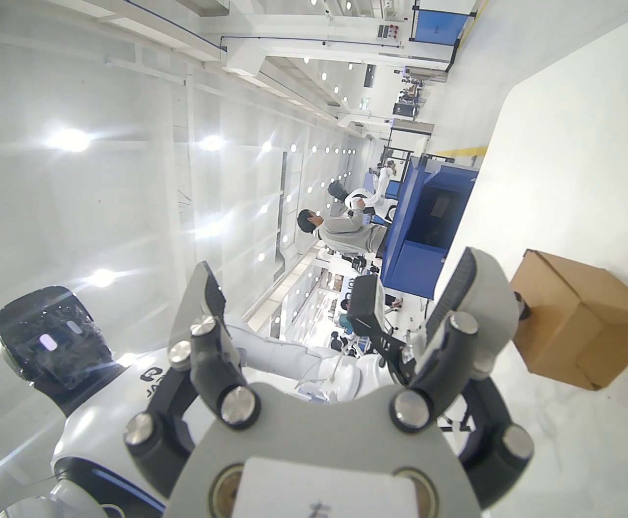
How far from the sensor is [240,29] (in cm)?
380.5

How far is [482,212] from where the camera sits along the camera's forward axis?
549 millimetres

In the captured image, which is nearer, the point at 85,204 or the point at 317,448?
the point at 317,448

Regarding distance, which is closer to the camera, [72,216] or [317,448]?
[317,448]

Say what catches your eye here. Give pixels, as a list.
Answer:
- carton (565, 313)

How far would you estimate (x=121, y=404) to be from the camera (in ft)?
1.118

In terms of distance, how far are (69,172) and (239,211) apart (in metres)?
2.692

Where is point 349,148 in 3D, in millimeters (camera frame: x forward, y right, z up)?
(6458, 776, 2712)

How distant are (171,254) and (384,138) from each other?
5.362 m

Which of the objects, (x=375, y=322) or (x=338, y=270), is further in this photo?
(x=338, y=270)

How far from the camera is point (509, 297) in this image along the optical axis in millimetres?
75

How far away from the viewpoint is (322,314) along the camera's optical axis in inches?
228.71

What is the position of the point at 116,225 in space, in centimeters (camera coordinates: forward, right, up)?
(304.0, -282.1, 28.7)

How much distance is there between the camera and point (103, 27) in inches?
99.76

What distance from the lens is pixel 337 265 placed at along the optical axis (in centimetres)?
594.3

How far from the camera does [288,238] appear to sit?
6445mm

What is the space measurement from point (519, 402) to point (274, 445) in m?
0.389

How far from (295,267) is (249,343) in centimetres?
585.3
